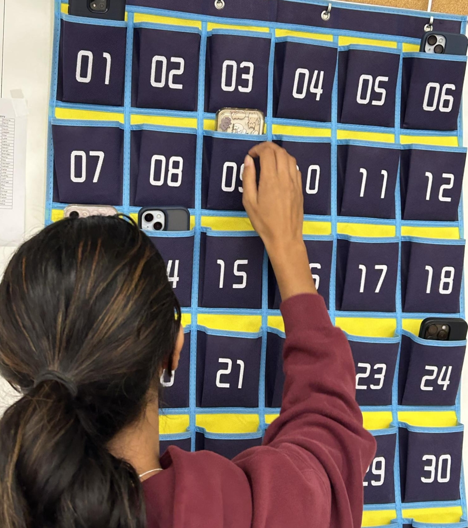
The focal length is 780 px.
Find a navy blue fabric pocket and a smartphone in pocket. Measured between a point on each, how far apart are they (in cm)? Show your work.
Navy blue fabric pocket: pixel (92, 64), depth ≈ 115.0 cm
Smartphone in pocket: pixel (89, 210), depth ≈ 117.0 cm
Gap across the image ≈ 21.5 cm
Depth gap = 117.0 − 115.0 = 2.0 cm
Total distance = √(gap across the image² + depth gap²) = √(21.5² + 2.0²) = 21.6 cm
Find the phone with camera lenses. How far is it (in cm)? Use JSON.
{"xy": [164, 218], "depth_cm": 118.7}
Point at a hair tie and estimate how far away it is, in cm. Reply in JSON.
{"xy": [58, 379], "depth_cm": 82.2}
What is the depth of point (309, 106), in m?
1.225
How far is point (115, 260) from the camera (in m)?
0.856
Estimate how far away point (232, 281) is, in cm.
121.0
